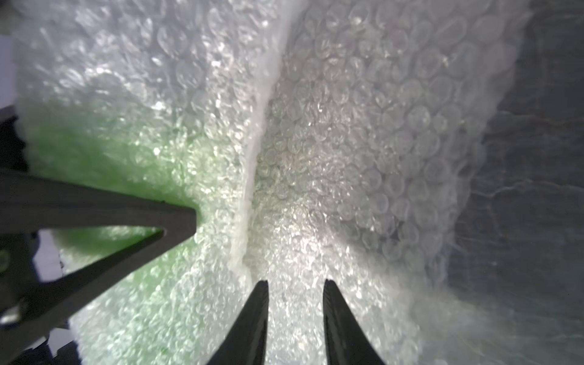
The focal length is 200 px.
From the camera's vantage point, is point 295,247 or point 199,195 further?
point 295,247

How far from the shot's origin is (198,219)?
0.125 meters

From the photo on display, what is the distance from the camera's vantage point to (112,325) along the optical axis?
0.423ft

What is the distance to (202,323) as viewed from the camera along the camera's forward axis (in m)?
0.142

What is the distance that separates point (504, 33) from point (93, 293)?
0.573 ft

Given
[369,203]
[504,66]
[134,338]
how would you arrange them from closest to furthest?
[504,66], [369,203], [134,338]

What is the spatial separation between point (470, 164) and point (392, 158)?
0.029 metres

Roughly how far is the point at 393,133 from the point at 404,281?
70mm

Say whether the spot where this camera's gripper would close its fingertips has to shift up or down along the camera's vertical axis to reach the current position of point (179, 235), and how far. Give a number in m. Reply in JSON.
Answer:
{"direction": "up", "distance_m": 0.022}

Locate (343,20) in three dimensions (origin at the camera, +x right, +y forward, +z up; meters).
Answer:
(0.023, 0.092, 0.066)

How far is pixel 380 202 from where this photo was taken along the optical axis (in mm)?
105

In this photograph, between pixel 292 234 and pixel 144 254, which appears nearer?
pixel 144 254

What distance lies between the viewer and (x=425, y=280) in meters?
0.100

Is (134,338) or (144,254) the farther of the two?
(134,338)

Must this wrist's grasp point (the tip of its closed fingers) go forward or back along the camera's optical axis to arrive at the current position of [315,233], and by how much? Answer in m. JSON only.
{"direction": "forward", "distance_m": 0.032}

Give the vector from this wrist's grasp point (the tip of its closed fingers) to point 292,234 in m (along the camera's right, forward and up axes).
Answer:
(-0.001, 0.041, 0.016)

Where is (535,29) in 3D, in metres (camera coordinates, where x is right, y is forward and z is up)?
(0.082, 0.069, 0.047)

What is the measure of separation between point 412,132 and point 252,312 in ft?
0.315

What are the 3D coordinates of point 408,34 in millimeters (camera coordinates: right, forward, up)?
(48, 85, 55)

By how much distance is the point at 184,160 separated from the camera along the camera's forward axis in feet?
0.329

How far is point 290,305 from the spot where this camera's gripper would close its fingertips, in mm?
62

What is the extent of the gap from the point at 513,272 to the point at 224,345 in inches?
4.48

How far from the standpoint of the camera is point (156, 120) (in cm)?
8.8

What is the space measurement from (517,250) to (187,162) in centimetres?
14.7

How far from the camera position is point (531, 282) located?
0.265ft

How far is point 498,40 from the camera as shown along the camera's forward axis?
74mm

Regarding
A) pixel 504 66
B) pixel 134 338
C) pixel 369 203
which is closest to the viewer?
pixel 504 66
